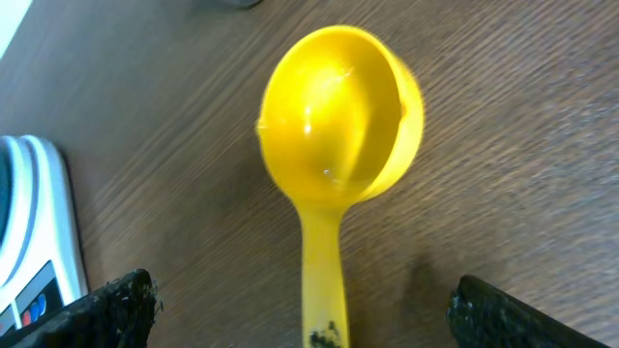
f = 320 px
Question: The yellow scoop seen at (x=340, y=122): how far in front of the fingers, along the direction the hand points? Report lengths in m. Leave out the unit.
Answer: 0.055

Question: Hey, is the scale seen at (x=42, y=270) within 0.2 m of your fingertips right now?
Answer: No

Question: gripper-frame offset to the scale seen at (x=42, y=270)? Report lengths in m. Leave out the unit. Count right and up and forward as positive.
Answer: -0.205, -0.096, 0.114

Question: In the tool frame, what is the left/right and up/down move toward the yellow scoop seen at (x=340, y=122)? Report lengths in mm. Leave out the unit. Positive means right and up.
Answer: 14, 37

